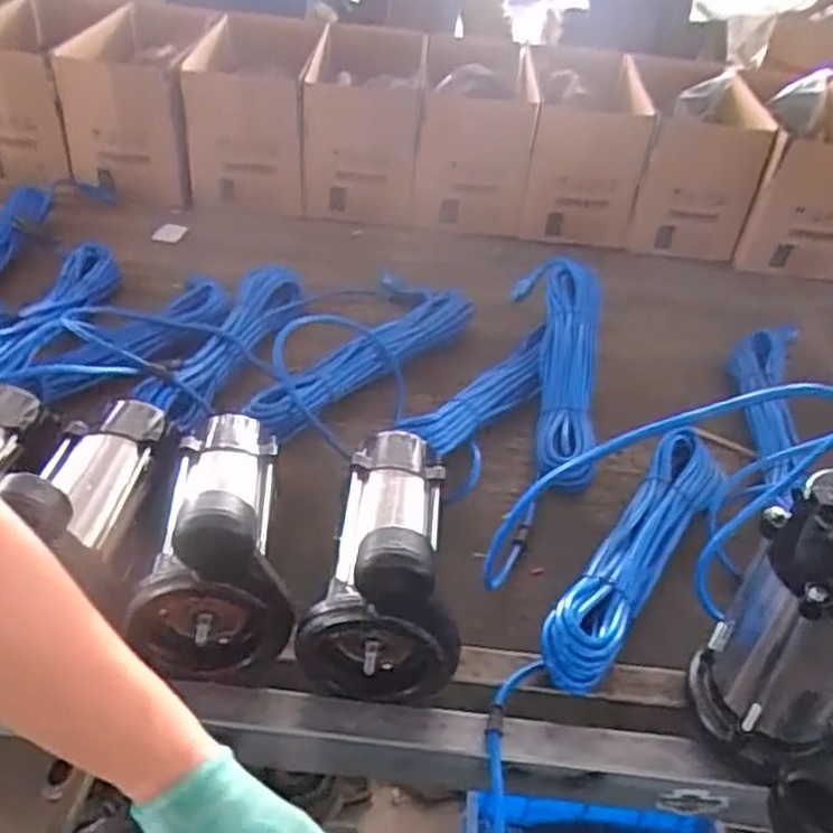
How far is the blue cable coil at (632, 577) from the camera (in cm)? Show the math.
Opposite edges: (701, 439), (553, 684)
Physical size ≈ 27.0 cm
Size in pixels = √((701 − 553)² + (684 − 439)²) = 286 px
Focal length ≈ 790 px
Distance from the camera = focal length × physical size ÷ size in pixels = 790 × 27.0 ÷ 286 = 74.6 cm
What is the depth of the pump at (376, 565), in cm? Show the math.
Opposite edges: (416, 435), (333, 695)
Physical size ≈ 23.2 cm
Size in pixels = √((416 − 333)² + (695 − 435)²) = 273 px
Distance from the camera = focal length × physical size ÷ size in pixels = 790 × 23.2 ÷ 273 = 67.1 cm
